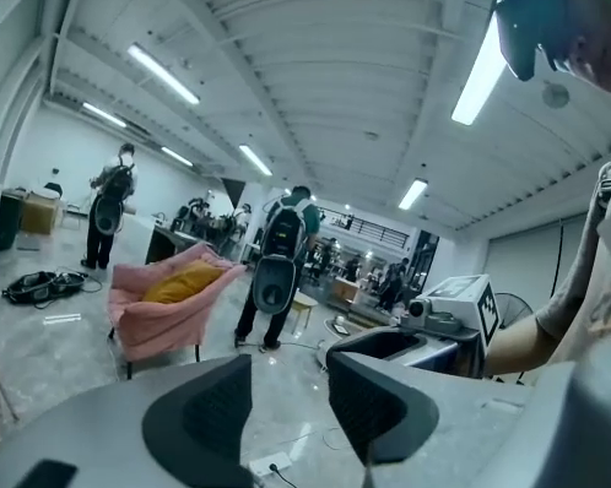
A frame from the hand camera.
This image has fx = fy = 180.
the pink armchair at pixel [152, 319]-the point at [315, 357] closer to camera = The pink armchair at pixel [152, 319].
